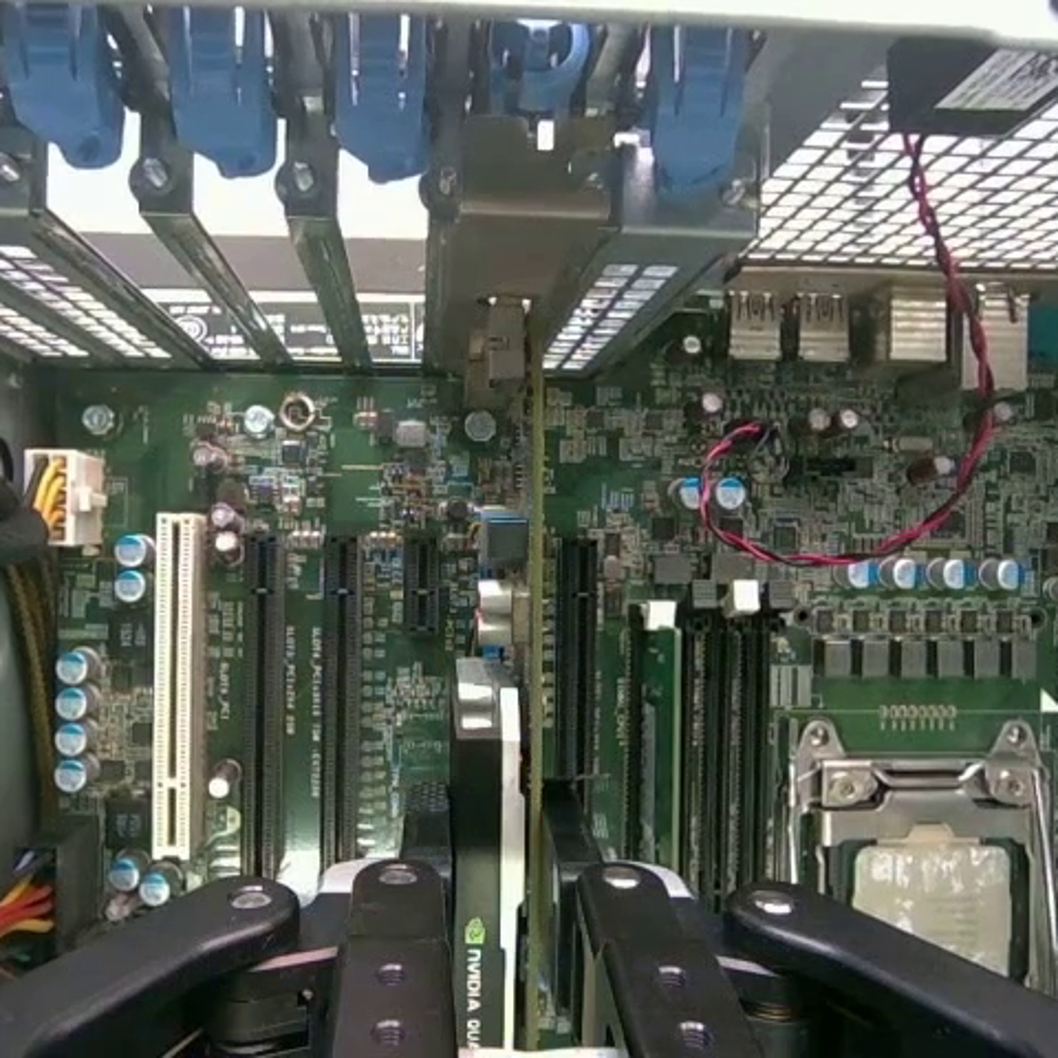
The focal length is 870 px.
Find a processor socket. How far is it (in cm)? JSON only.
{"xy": [933, 851], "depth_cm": 22.9}
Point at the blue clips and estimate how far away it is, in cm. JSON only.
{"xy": [228, 91], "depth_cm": 10.6}
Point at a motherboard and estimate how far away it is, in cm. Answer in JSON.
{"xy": [347, 463], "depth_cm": 23.0}
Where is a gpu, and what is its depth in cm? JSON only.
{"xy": [490, 770], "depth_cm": 13.8}
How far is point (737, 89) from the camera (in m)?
0.107
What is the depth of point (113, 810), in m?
0.223
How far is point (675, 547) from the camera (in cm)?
23.3
